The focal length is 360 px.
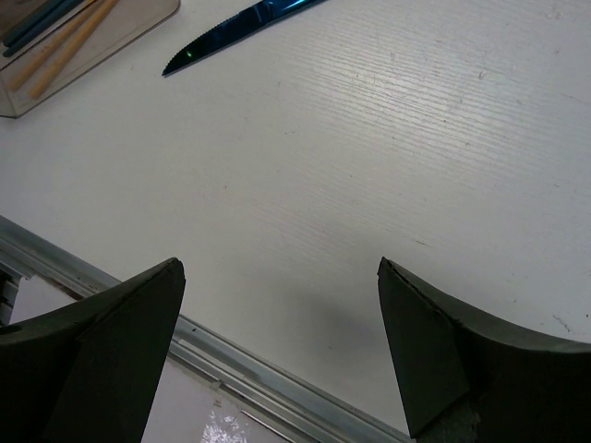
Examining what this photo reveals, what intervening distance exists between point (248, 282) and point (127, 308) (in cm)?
23.1

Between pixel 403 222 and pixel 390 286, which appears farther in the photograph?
pixel 403 222

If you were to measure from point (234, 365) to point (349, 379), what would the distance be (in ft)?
0.367

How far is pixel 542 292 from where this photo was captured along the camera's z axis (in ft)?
0.857

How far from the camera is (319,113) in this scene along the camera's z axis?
0.291 metres

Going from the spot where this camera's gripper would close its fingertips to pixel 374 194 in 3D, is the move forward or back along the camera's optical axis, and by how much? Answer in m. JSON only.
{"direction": "forward", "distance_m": 0.138}

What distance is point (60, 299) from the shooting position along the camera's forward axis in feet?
1.286

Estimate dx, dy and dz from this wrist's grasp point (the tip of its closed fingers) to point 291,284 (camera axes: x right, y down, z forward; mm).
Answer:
(2, 34, 167)

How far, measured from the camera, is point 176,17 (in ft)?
1.036

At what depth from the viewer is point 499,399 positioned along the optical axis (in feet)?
0.204

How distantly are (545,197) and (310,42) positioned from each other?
0.210 metres

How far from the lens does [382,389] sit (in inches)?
12.00

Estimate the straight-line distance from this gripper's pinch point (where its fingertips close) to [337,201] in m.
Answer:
0.156

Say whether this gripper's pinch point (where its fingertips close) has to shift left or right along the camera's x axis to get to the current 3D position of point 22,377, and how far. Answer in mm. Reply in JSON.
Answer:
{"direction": "left", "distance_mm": 41}

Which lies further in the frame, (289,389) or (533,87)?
(289,389)

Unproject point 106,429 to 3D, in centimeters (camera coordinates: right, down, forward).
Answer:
(-4.7, 5.1, 8.9)

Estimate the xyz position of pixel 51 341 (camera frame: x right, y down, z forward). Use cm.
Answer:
(-4.7, 2.2, 6.9)

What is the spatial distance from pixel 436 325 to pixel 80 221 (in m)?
0.388

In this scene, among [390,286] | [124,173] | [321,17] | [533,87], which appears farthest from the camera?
[124,173]

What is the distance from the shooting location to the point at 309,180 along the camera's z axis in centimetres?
30.0

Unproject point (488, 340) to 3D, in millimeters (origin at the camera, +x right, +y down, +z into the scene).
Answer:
(37, 22, 69)

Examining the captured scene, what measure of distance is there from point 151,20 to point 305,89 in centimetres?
15.8

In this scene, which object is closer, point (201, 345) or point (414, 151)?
point (414, 151)

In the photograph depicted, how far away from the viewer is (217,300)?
340mm

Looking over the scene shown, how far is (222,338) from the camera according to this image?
34.5cm

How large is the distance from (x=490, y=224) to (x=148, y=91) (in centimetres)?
31.5

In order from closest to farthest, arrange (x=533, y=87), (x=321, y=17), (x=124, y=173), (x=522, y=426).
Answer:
(x=522, y=426) → (x=533, y=87) → (x=321, y=17) → (x=124, y=173)
